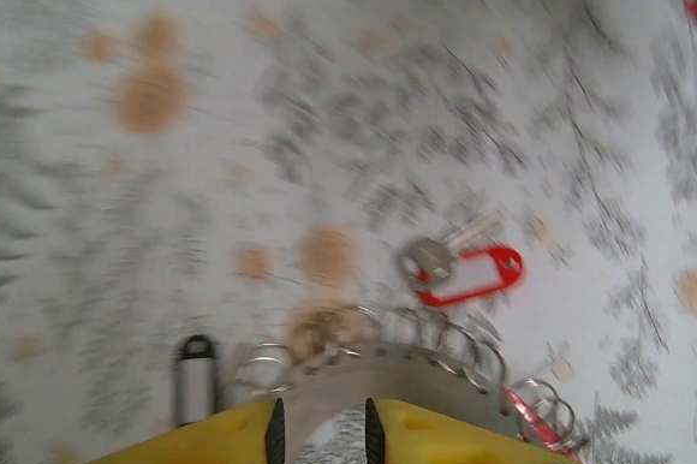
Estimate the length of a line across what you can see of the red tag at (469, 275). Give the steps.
Real span ≈ 2.0 cm
Edge pixels: (464, 254), (475, 297)
Apparent span = √((475 − 464)² + (297 − 254)²) = 44 px
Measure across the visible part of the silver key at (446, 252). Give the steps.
Real span ≈ 5.2 cm
Edge pixels: (401, 275), (501, 225)
Apparent span = √((501 − 401)² + (275 − 225)²) = 112 px
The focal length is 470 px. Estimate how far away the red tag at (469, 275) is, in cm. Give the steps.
Distance = focal length × real span / apparent span = 470 × 2.0 / 44 = 21.4 cm
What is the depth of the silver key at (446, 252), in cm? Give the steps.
Distance = focal length × real span / apparent span = 470 × 5.2 / 112 = 21.8 cm
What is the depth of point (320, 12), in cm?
26.3
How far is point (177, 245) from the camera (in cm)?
24.7
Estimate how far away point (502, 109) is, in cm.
23.1
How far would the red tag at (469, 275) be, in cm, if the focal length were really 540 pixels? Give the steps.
Distance = focal length × real span / apparent span = 540 × 2.0 / 44 = 24.5 cm
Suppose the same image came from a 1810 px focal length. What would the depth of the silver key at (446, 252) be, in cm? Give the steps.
Distance = focal length × real span / apparent span = 1810 × 5.2 / 112 = 84.0 cm
